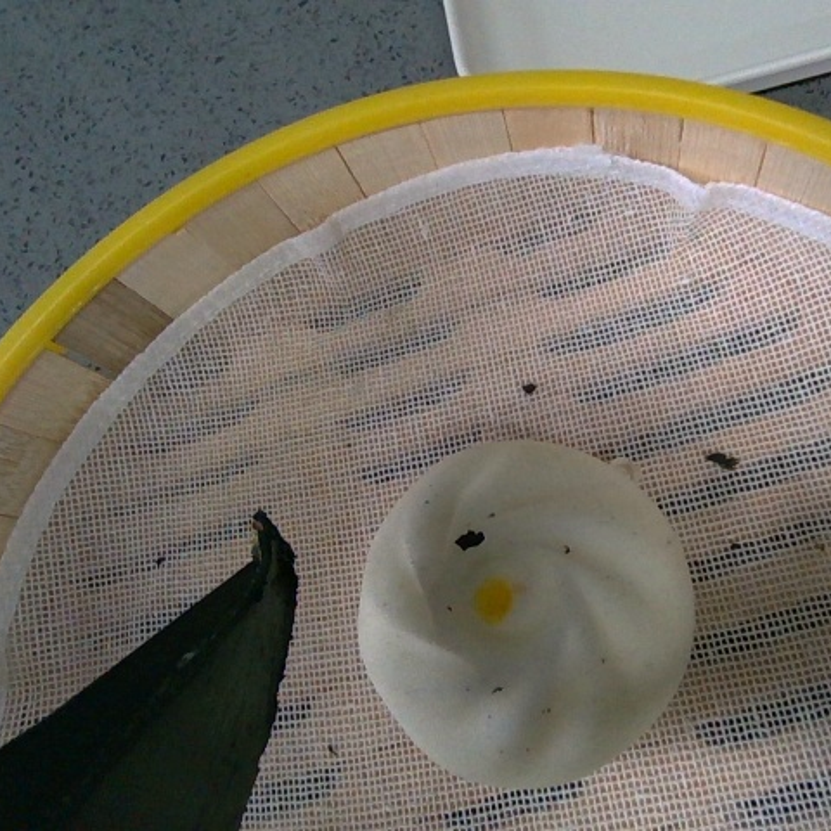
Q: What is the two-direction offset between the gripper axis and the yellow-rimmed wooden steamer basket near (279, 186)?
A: 0.056 m to the left / 0.041 m up
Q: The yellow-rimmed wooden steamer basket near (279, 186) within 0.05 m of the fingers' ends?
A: no
